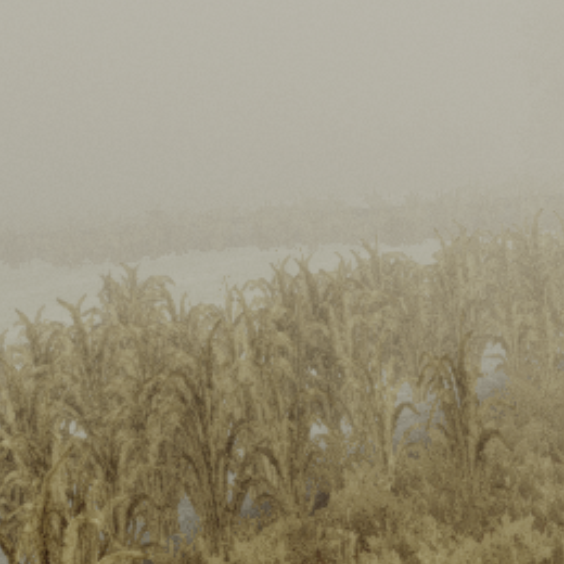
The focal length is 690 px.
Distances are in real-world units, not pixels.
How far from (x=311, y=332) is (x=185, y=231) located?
22919mm

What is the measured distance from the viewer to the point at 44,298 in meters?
23.6

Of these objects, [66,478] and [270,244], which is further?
[270,244]

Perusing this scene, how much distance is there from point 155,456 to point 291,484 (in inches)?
47.4

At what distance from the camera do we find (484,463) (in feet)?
20.1

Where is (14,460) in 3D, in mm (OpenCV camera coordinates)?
(-2366, 1518, 6731)

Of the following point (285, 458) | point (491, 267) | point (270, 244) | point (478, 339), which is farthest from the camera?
point (270, 244)

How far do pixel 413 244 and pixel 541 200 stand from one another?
178 inches

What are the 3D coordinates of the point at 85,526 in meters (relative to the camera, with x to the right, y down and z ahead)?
(-1.25, 1.52, 4.94)

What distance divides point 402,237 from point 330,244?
12.9 feet

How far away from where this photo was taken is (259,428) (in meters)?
6.17

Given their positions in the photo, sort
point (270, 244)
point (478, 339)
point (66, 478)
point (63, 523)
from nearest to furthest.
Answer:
point (63, 523), point (66, 478), point (478, 339), point (270, 244)

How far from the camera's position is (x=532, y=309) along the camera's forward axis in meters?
9.35

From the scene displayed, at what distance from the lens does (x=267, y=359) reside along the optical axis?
688cm

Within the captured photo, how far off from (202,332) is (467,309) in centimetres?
370

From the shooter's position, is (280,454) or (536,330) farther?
(536,330)

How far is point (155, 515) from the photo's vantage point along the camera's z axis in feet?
21.5

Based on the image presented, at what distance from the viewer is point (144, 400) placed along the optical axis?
639cm

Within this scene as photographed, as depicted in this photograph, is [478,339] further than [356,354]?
Yes

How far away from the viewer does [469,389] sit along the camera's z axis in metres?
5.71

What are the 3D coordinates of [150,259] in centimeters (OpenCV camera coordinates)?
(-526, -113, 2882)

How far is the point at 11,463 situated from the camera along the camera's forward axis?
636cm
